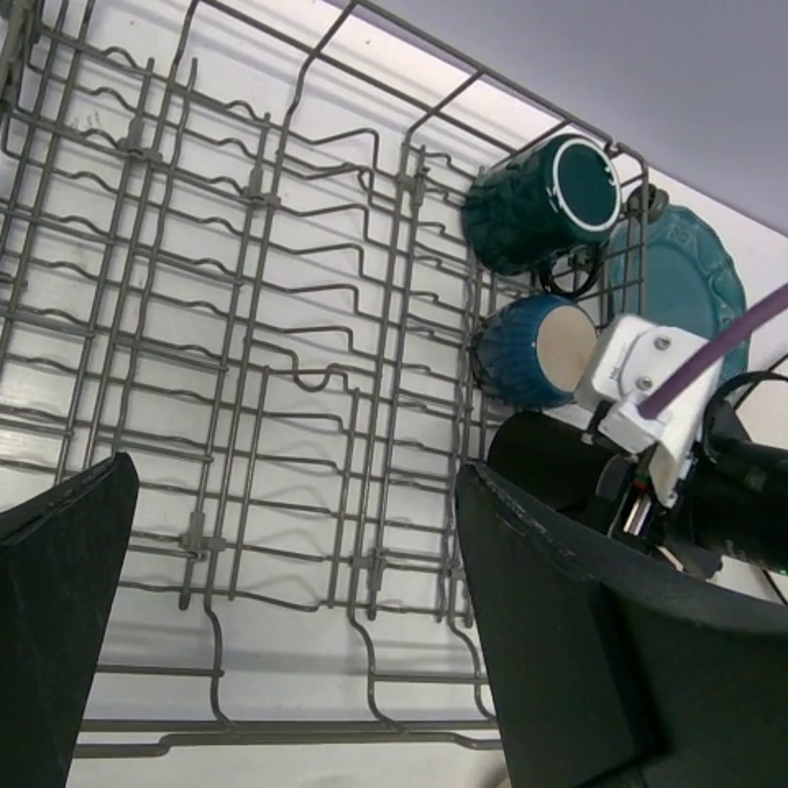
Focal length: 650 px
1. If air were blown at the dark green mug from the outside inward toward the photo's middle, which way would the dark green mug be pushed, right or left?
left
2. Using clock directions with 12 straight ahead, is the dark green mug nearer 9 o'clock or 3 o'clock for someone in front of the camera facing it?
9 o'clock
3. To hold on to the part of the teal plate seen at 695,294 with a single half-width crop, which side should I cut away, right or left?
left
